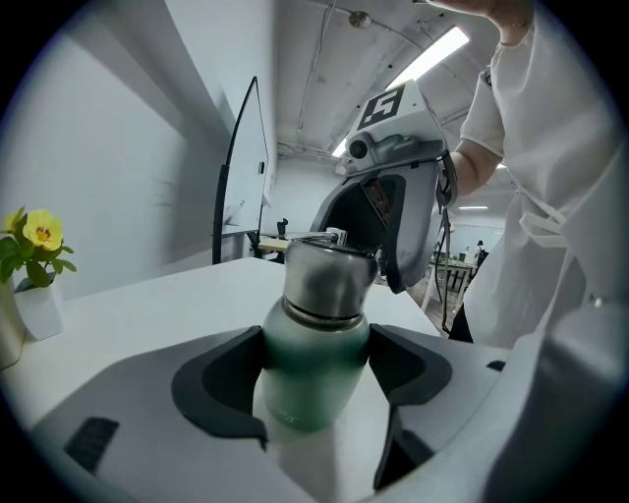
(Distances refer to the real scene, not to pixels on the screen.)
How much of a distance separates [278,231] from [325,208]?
410.1 cm

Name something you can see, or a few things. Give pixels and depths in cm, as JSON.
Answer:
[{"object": "green metal bottle", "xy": [313, 345], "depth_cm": 7.4}]

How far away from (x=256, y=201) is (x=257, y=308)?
1327 mm

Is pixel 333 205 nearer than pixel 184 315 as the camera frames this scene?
Yes

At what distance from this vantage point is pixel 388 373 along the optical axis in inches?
2.84

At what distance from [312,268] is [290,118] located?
368.7 centimetres

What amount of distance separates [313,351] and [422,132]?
0.585ft

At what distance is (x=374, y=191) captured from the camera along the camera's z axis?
0.14m

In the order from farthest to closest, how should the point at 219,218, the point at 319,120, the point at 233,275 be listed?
the point at 319,120 → the point at 219,218 → the point at 233,275

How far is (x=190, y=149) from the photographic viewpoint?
58.5 cm

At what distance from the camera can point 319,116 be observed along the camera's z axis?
8.052 ft

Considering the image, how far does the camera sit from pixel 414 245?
0.220 feet

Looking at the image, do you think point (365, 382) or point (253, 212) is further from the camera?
point (253, 212)

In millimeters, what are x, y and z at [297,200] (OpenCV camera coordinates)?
(-517, -1664, 4493)

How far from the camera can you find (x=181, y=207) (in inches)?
25.67

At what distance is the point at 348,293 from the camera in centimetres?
7.5

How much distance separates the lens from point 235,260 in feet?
1.65

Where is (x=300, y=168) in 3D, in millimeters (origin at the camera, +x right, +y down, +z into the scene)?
(-431, -2729, 4344)
